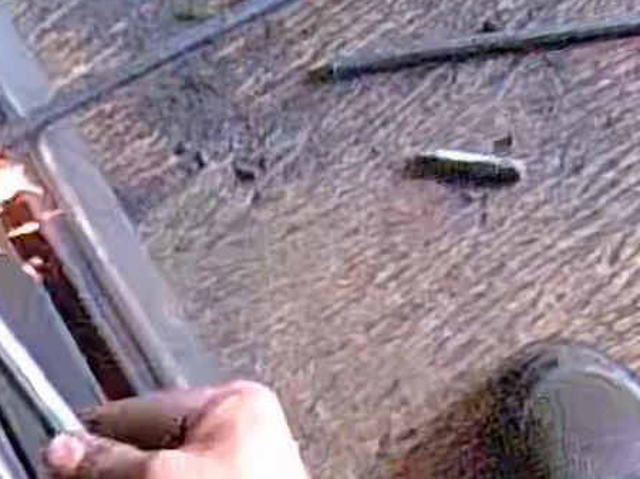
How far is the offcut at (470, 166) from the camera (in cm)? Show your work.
Edges: (403, 162), (523, 175)
Actual size ≈ 7.5 cm
Size in the image = √((523 - 403)² + (175 - 162)²) = 121 px
Focal length ≈ 1000 px
Depth = focal length × actual size / size in the image = 1000 × 7.5 / 121 = 62.0 cm
